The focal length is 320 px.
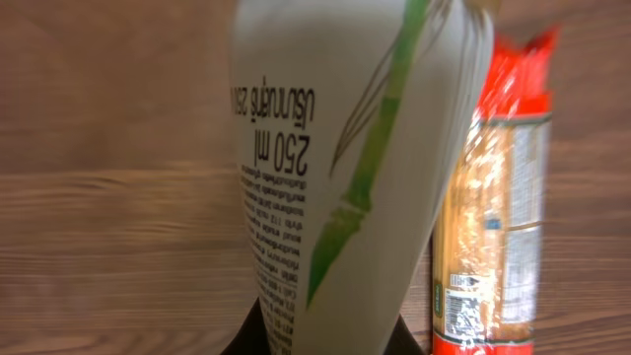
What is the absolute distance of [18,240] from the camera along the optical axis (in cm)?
29.3

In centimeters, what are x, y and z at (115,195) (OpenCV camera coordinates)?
(-17.8, 1.5, 28.1)

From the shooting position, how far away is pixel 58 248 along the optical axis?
0.962 feet

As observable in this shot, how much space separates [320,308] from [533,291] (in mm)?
270

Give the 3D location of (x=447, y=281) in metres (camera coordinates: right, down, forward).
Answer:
(0.107, 0.084, 0.262)

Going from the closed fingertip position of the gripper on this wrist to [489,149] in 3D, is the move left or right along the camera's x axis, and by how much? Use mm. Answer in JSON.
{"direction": "right", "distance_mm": 126}

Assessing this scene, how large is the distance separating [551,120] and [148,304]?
391 mm

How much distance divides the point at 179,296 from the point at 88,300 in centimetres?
9.1

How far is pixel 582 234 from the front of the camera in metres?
0.276

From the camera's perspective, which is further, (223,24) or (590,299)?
(590,299)

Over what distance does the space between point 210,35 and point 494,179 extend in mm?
244

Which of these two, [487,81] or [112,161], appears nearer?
[487,81]

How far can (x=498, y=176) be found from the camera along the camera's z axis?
0.235m

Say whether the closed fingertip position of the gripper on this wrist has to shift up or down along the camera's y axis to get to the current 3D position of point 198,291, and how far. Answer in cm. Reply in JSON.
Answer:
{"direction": "down", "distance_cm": 7.1}

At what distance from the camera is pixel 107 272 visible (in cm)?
29.7

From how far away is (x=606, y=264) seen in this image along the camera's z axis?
0.281 metres

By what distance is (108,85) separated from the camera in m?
0.262

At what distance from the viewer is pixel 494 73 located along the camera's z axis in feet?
0.716

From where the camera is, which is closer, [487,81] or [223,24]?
[487,81]

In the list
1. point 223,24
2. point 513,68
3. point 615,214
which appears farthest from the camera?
point 615,214

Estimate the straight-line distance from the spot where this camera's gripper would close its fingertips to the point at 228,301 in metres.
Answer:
0.234

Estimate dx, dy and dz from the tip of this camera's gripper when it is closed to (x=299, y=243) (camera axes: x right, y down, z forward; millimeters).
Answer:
(-2, -21, -33)

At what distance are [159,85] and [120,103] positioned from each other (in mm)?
37

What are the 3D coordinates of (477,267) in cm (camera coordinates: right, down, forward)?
(12.7, 7.0, 25.1)

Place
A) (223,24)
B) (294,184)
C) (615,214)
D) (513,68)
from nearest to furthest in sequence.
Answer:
(294,184), (513,68), (223,24), (615,214)

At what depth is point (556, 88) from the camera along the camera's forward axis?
25.2 cm

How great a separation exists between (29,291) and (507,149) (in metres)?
0.439
